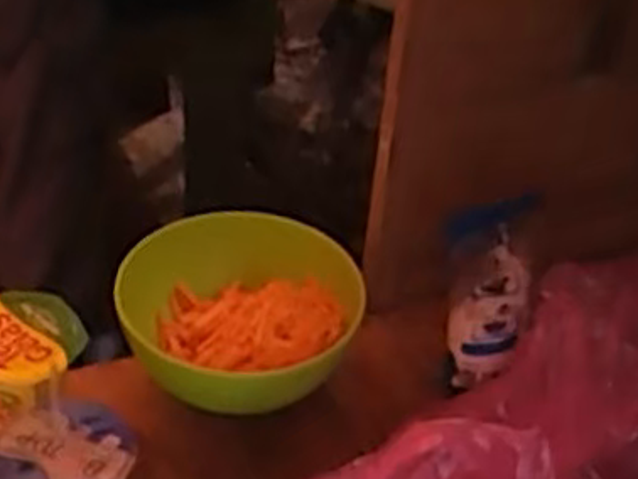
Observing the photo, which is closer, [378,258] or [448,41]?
[448,41]

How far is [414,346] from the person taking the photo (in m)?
0.769

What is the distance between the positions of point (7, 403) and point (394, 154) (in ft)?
0.977

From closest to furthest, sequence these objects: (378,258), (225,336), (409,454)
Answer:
(409,454) < (225,336) < (378,258)

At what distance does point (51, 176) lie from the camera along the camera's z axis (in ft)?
5.173

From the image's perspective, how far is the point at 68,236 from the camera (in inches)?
65.85

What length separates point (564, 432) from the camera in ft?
2.013

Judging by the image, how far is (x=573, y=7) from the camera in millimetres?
687

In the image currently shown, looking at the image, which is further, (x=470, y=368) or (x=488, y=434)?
(x=470, y=368)

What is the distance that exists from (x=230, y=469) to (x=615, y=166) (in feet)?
1.193

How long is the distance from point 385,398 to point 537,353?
0.156 metres

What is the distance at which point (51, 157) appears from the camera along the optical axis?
1545 mm

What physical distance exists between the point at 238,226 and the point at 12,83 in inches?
29.55

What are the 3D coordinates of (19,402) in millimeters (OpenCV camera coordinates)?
(-161, 88, 609)

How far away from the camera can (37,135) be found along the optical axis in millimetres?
1518

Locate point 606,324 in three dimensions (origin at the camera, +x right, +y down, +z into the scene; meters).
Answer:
(0.160, 0.047, 0.614)

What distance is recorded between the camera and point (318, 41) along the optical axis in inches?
97.80

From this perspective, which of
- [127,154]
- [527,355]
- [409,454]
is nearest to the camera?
[409,454]

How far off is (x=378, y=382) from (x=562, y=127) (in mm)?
216

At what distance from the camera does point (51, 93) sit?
1419mm

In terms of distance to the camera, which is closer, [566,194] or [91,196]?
[566,194]

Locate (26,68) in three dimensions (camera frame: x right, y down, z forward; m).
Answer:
(-0.351, -0.205, 1.384)

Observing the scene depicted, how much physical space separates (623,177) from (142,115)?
4.474 feet
